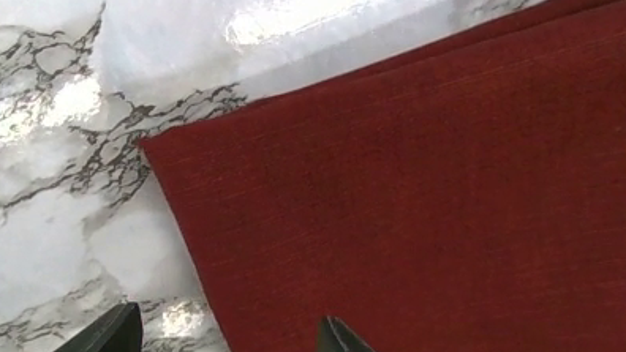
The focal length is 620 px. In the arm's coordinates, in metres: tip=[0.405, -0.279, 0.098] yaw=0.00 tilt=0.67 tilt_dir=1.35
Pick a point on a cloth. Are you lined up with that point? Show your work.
Cloth: at (514, 199)
Going straight down, the gripper lands at: (196, 261)
Offset right in the image ≈ 0.116 m
Offset up in the image ≈ 0.020 m
Image right, in the arm's axes = (cos(yaw), sin(yaw)) = (cos(0.00), sin(0.00)) = (1.000, 0.000)
Image up, in the arm's axes = (-sin(yaw), cos(yaw)) = (0.000, 1.000)
Move = offset right · image right + offset up · image up = 0.116 · (1.000, 0.000) + 0.020 · (0.000, 1.000) = (0.116, 0.020) m
Goal = tip + move = (0.405, -0.279) + (0.116, 0.020) = (0.521, -0.259) m
Length of the move = √(0.116² + 0.020²) = 0.118 m
Lined up (within 0.02 m)? 0.118 ≥ 0.02, so no
